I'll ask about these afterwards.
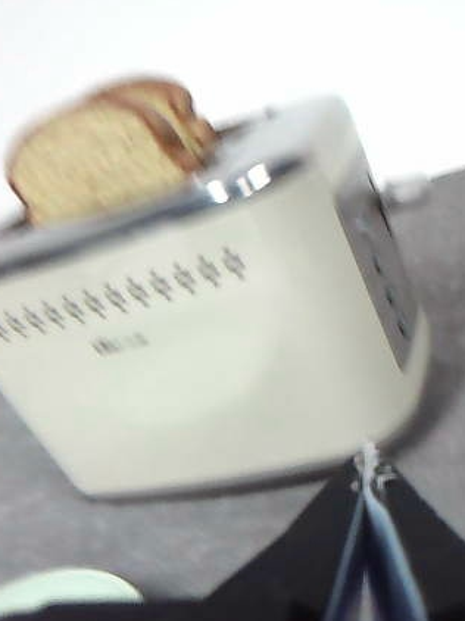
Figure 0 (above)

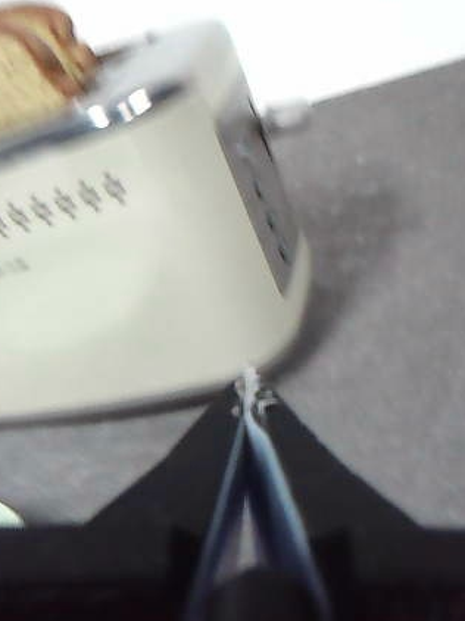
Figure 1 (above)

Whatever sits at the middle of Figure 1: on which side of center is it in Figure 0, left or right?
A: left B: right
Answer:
B: right
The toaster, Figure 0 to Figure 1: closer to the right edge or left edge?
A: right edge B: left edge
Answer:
B: left edge
